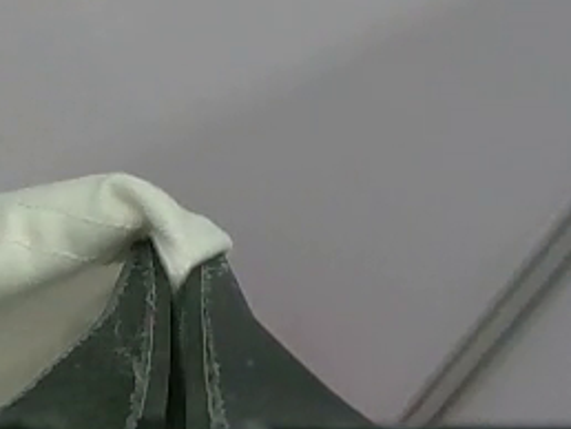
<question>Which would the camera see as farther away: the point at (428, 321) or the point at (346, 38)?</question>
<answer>The point at (428, 321).</answer>
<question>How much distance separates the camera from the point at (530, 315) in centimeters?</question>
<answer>79.3 centimetres.</answer>
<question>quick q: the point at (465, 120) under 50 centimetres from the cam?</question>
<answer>No.</answer>
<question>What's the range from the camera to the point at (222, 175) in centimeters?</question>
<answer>74.5 centimetres.</answer>
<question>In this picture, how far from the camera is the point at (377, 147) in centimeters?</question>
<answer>73.3 centimetres.</answer>
